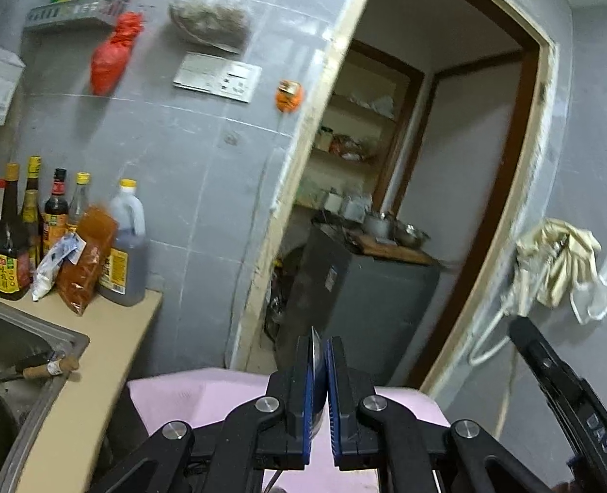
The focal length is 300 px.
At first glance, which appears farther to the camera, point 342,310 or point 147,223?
point 342,310

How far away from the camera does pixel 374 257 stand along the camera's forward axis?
1.178 m

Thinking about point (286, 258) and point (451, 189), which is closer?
point (451, 189)

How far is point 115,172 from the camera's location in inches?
21.92

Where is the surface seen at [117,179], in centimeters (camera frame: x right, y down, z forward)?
(-41.5, -15.7, 56.3)

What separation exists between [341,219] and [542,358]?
181.0 centimetres

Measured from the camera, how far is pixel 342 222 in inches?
73.19

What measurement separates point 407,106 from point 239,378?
200.2 cm

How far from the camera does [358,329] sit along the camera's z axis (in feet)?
4.059

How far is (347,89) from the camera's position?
73.91 inches

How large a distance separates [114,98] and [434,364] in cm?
127.7

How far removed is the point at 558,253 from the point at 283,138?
828 millimetres

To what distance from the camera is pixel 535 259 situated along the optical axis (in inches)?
27.52

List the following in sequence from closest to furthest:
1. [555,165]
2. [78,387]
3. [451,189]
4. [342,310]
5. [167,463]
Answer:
[167,463] < [78,387] < [555,165] < [342,310] < [451,189]

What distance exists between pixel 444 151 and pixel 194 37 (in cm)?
144.2

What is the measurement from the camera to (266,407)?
0.074 meters

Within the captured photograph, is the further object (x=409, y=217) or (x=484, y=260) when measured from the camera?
(x=409, y=217)

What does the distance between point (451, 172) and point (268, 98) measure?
1.178 m

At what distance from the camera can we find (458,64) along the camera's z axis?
1.429 meters

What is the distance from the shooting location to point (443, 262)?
1304 millimetres

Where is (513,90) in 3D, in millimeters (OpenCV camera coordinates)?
(954, -754, 992)

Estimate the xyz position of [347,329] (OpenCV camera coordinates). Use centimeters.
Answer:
(18.5, 35.3, 122.4)

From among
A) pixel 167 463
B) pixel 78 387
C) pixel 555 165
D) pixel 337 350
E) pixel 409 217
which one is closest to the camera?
pixel 167 463
